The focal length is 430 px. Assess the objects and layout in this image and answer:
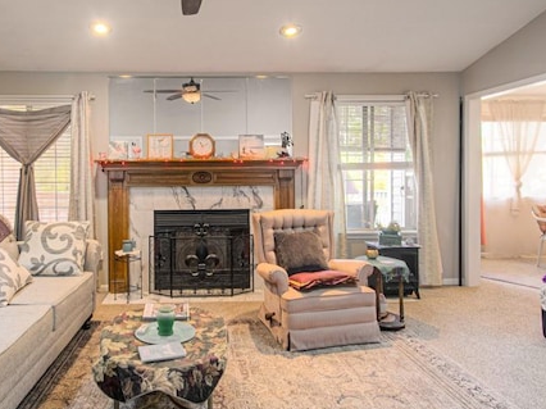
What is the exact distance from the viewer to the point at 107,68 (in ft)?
15.2

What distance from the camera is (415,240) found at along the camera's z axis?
5.44 metres

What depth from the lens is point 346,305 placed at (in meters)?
3.46

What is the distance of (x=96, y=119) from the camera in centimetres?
475

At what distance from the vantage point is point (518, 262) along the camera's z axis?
715 centimetres

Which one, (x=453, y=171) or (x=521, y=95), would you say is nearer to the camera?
(x=453, y=171)

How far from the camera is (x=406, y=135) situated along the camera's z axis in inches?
213

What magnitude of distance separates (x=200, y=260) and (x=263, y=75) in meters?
2.28

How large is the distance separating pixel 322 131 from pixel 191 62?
1.70 m

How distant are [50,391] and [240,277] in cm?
271

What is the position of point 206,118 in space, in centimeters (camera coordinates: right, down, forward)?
(-77, -99, 490)

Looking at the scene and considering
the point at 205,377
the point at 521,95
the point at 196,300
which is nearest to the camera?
the point at 205,377

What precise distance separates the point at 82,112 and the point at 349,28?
2987 millimetres

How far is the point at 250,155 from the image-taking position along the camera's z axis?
4953 millimetres

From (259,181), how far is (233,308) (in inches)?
58.0

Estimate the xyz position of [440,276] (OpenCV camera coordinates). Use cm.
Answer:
(193, 83, 542)

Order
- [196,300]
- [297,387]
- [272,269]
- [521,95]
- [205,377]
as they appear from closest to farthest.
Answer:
[205,377] < [297,387] < [272,269] < [196,300] < [521,95]

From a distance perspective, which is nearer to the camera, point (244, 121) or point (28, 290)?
point (28, 290)

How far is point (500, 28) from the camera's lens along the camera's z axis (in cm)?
450

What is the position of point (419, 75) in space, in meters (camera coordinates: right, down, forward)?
(1.74, -1.56, 5.39)

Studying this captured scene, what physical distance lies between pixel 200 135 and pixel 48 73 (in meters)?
1.90

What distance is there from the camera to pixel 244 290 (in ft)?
16.6

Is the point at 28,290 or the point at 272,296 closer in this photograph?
the point at 28,290
